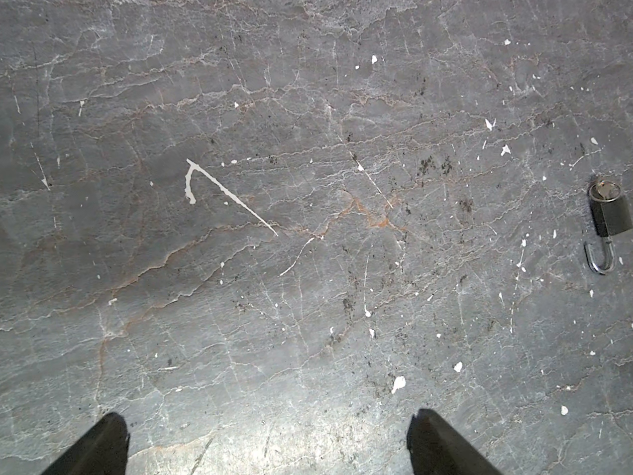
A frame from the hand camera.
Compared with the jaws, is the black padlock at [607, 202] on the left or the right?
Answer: right
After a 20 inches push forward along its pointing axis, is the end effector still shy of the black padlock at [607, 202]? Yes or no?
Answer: no
